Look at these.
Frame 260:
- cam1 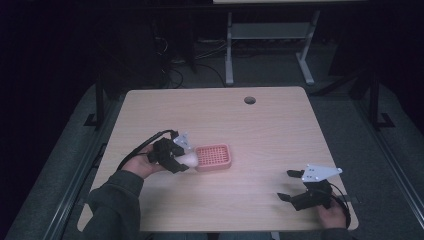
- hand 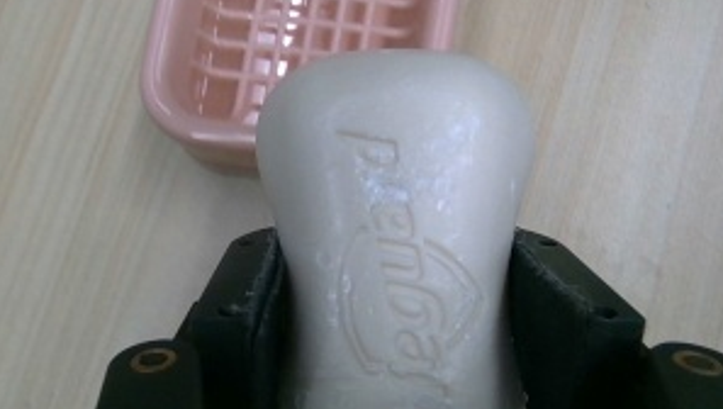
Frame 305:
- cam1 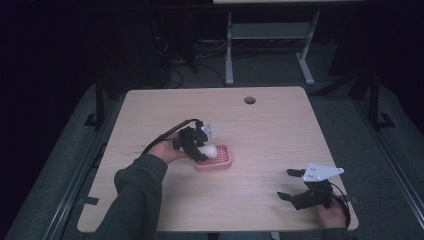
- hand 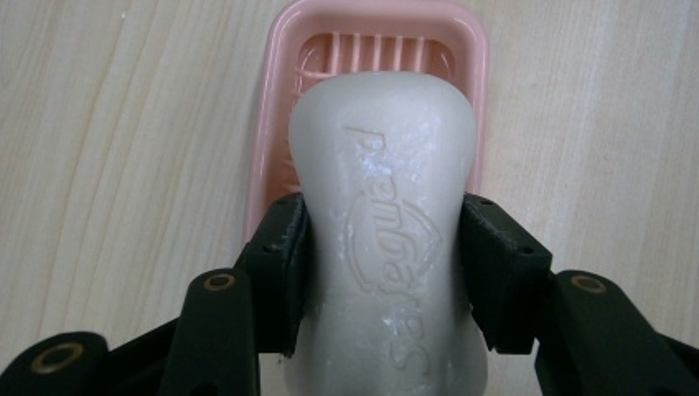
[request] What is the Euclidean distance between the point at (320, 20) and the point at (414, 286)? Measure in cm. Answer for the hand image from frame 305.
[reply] 11.4
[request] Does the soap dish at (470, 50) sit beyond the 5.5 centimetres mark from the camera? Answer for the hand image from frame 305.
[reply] Yep.
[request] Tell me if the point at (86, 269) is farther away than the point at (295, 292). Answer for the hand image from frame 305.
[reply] Yep.
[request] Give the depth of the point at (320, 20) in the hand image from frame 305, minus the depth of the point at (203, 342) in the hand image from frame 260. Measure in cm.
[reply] 7.3
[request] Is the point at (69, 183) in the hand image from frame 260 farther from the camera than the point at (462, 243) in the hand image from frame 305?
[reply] Yep.
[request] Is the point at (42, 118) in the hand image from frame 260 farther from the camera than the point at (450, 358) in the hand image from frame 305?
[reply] Yep.
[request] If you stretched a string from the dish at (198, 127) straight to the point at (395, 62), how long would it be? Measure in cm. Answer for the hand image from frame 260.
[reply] 7.5
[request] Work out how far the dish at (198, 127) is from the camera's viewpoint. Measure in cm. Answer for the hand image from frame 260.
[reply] 14.6
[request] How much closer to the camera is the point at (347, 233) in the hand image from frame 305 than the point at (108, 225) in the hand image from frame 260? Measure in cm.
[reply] 9.7
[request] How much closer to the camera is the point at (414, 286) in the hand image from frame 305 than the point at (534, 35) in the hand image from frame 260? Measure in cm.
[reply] 10.3
